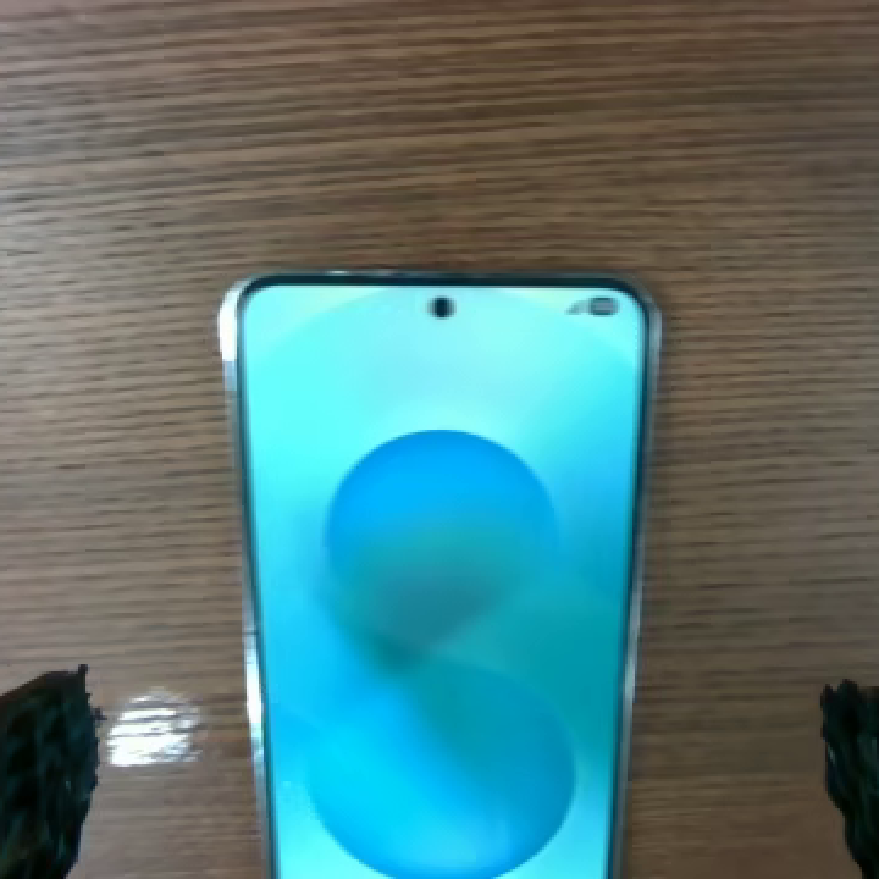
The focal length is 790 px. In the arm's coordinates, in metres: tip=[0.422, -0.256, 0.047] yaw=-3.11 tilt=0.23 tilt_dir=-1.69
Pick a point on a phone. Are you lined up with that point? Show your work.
Phone: at (440, 391)
Spot straight below the gripper: (462, 562)
Offset right in the picture ≈ -0.004 m
Offset up in the picture ≈ 0.032 m
Picture right, in the arm's axes = (cos(yaw), sin(yaw)) = (cos(-3.11), sin(-3.11)) = (-1.000, -0.032)
Picture up, in the arm's axes = (-sin(yaw), cos(yaw)) = (0.032, -1.000)
Move = offset right * picture right + offset up * picture up = -0.004 * (-1.000, -0.032) + 0.032 * (0.032, -1.000) = (0.005, -0.032) m
Target = tip + move = (0.422, -0.256) + (0.005, -0.032) = (0.427, -0.288) m
Distance to move = sqrt(0.005^2 + (-0.032)^2) = 0.032 m
Lined up (within 0.02 m)? 0.032 >= 0.02, so no
